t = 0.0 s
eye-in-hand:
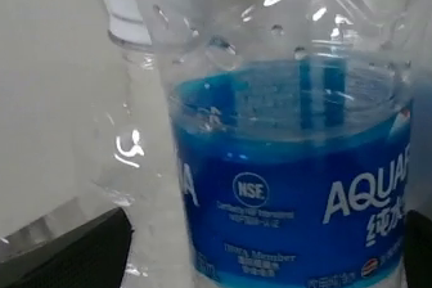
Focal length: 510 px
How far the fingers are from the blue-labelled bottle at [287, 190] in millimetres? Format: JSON {"value_mm": 50}
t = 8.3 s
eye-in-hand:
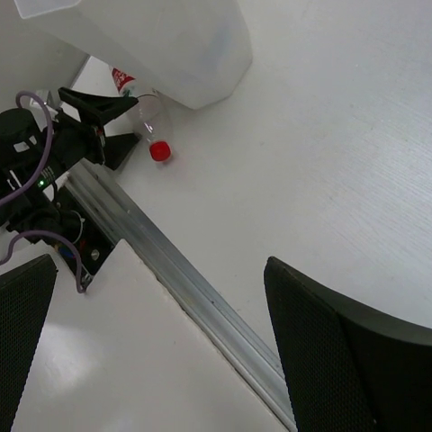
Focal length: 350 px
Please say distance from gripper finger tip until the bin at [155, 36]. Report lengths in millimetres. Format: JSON {"value_mm": 322}
